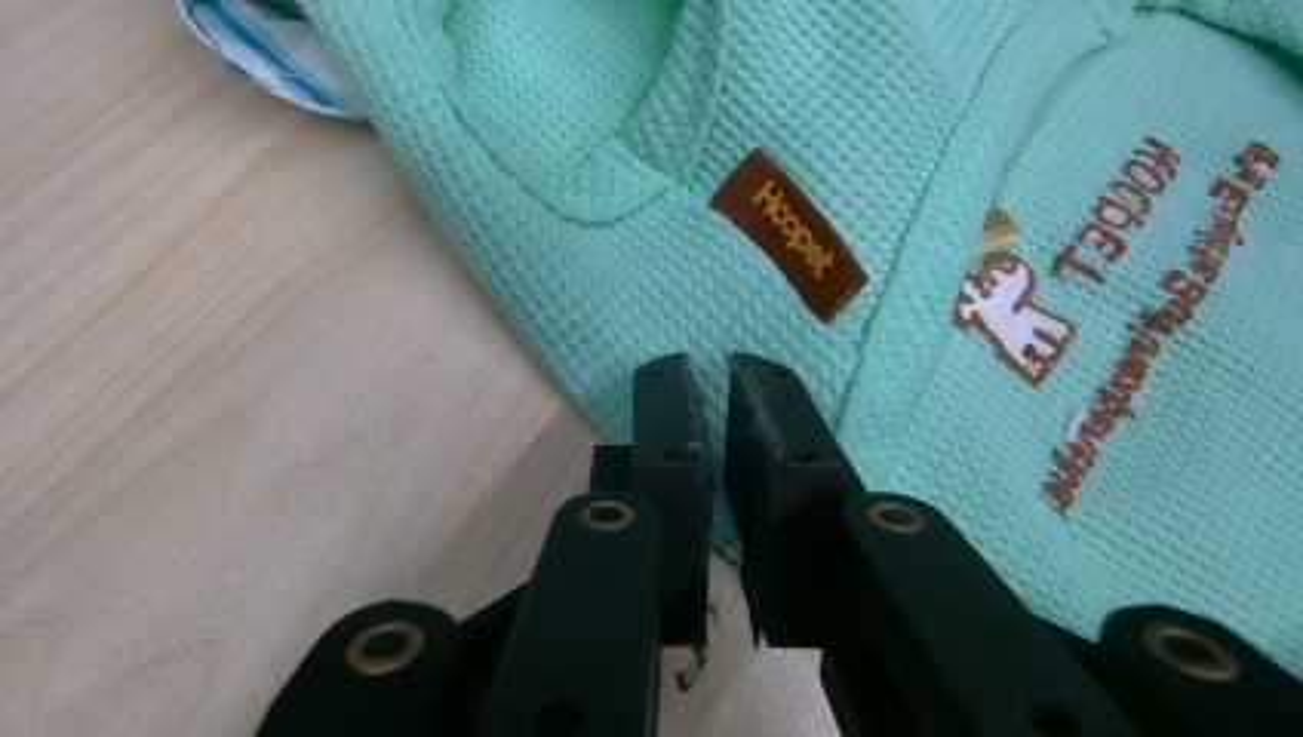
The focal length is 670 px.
<question>Is the brown label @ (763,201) narrow enough to fit between the fingers when they open to 24 millimeters? Answer yes or no.</question>
<answer>yes</answer>
<question>What displacement of the brown label @ (763,201), in camera-frame left/right, up/down and forward/back, would make it coincide with the green fabric @ (576,115)? Measure in mm.</question>
<answer>left: 29 millimeters, up: 15 millimeters, forward: 6 millimeters</answer>
